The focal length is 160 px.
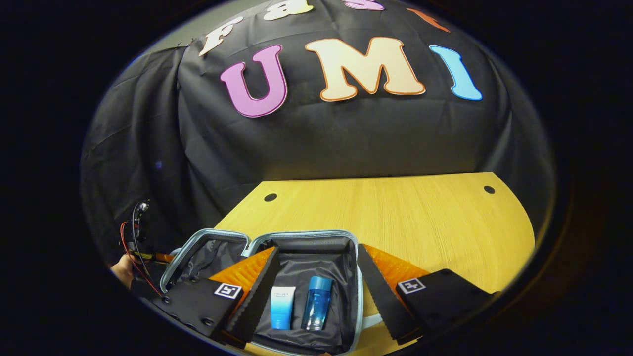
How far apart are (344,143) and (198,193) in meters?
0.89

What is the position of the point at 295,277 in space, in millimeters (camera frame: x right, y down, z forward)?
(-43, 232, 280)

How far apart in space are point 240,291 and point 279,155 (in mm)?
610

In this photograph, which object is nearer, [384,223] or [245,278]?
[245,278]

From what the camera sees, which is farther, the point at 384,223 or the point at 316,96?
the point at 316,96

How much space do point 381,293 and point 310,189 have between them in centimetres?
57.5

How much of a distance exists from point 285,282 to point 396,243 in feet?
0.92

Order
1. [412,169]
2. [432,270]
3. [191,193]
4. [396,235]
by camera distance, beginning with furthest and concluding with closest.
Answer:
[191,193], [412,169], [396,235], [432,270]

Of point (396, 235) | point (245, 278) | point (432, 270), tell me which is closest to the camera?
point (245, 278)

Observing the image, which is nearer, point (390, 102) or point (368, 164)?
point (390, 102)

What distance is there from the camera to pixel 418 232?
0.34m

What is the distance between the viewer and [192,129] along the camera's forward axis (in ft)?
2.02

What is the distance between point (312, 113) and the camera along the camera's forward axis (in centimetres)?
50.5

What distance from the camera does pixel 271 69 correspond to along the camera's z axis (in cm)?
41.6

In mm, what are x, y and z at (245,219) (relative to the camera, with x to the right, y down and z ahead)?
(-261, 154, 524)

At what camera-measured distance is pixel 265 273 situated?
100 millimetres

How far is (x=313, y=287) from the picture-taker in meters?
0.23

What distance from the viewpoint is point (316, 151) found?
59.1 cm

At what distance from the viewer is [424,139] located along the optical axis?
0.47 meters

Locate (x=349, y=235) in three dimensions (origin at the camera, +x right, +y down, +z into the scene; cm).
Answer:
(6.8, 12.1, 29.7)

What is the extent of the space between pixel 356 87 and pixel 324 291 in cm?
62.5

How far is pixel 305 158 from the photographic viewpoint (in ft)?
2.03

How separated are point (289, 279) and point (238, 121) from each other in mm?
665
